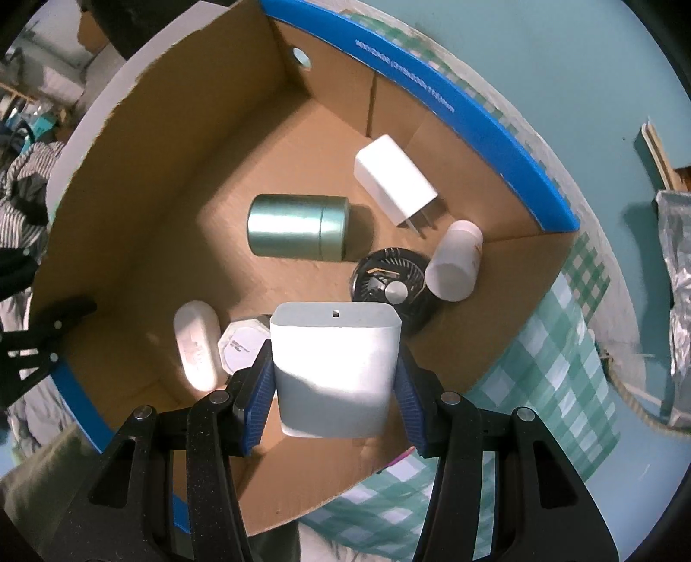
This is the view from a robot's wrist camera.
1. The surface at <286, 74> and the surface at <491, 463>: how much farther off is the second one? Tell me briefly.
Around 2.8 cm deeper.
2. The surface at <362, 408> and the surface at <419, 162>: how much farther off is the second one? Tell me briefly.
Around 6.6 cm deeper.
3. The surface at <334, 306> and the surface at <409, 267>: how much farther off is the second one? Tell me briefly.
Around 6.0 cm deeper.
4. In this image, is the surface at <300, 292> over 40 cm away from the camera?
no
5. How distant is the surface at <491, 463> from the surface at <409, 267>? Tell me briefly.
Approximately 24.9 cm.
